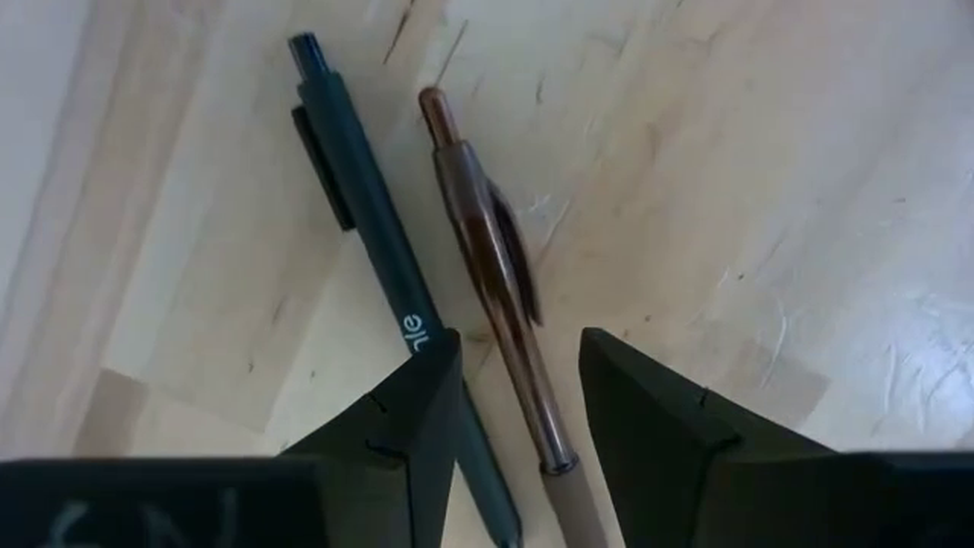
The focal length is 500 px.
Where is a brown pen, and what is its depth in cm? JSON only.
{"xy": [481, 215], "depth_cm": 11.4}
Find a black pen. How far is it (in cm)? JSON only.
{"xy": [326, 121], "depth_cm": 10.8}
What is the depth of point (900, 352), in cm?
13.2
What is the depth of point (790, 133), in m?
0.117
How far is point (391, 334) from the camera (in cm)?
12.6
